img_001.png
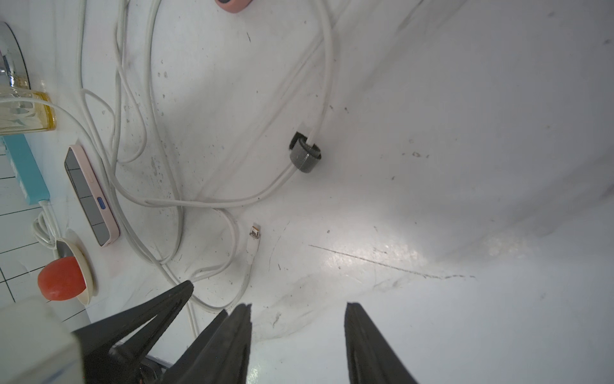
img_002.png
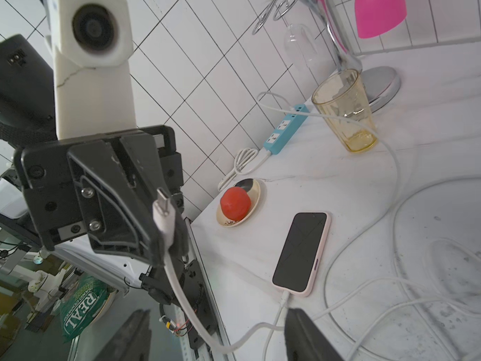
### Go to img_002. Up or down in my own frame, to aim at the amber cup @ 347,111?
Up.

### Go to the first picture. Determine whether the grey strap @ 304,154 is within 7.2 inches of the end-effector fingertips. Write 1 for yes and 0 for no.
1

